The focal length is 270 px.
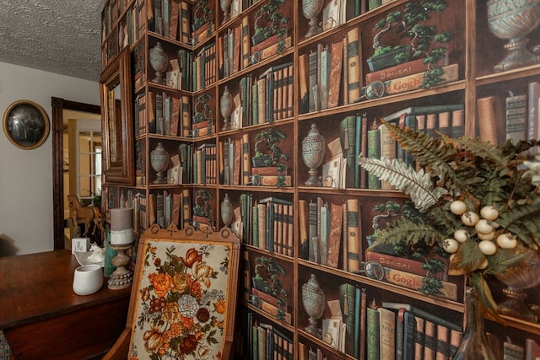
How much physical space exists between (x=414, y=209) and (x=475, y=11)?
547 mm

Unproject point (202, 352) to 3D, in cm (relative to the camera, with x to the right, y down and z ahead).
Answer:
(-33, 84, 130)

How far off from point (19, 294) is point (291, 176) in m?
1.56

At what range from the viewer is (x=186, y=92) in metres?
1.82

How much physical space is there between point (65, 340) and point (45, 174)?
2975mm

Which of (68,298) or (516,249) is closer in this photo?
(516,249)

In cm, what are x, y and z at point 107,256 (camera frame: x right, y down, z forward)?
(-103, 49, 171)

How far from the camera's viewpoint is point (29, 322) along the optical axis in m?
1.20

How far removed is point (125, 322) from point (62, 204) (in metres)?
2.81

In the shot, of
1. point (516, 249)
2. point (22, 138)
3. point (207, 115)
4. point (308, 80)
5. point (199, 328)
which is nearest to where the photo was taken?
point (516, 249)

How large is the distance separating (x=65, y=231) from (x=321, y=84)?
450 cm

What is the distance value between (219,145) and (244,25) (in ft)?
2.16

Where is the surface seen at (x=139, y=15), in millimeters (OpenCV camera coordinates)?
(-837, -1057, 1732)

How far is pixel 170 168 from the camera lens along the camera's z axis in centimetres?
177

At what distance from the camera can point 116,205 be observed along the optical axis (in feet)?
7.14

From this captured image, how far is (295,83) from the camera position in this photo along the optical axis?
3.81 feet

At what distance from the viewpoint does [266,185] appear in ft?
4.35

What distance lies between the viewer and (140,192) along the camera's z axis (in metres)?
1.78

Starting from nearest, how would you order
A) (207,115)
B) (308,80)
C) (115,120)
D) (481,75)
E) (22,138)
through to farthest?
(481,75) → (308,80) → (207,115) → (115,120) → (22,138)

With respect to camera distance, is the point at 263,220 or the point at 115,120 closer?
the point at 263,220

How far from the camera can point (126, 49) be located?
1.79 meters

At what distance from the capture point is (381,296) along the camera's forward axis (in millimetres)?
904
